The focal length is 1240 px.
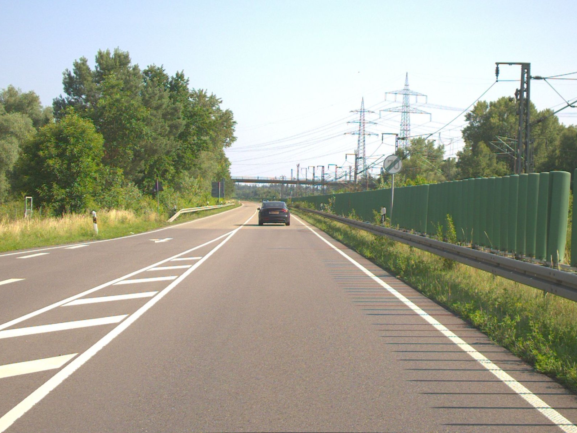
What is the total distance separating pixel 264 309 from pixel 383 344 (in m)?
4.19

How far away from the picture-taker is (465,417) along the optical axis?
8603mm

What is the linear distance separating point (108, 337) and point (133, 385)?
3365 mm

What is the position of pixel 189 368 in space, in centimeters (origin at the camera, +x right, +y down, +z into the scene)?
(-87, 134, 1092)

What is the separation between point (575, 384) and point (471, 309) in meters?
5.95

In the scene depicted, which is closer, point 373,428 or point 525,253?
point 373,428

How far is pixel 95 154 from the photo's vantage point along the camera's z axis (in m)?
58.8

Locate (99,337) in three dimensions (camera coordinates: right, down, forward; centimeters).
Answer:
(-203, 129, 1328)

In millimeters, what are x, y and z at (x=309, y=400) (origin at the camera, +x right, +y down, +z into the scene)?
(164, 1395, 9449)

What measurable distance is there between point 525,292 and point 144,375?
8.61 metres

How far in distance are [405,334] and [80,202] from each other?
48.8 m

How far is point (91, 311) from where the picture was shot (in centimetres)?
1634

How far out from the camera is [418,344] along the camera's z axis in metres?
12.9

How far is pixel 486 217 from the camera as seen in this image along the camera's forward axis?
22.2 m

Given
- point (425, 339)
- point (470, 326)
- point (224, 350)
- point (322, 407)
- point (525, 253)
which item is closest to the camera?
point (322, 407)

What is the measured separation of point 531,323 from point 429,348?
1.38 meters

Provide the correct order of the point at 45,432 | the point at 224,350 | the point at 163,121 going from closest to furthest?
the point at 45,432
the point at 224,350
the point at 163,121

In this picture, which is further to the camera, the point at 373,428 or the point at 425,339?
the point at 425,339

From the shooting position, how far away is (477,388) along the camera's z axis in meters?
10.0

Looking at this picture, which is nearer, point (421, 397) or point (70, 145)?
point (421, 397)

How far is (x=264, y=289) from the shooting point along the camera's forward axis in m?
20.3

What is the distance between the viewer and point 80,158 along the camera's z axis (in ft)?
195

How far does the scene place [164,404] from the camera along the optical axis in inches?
356
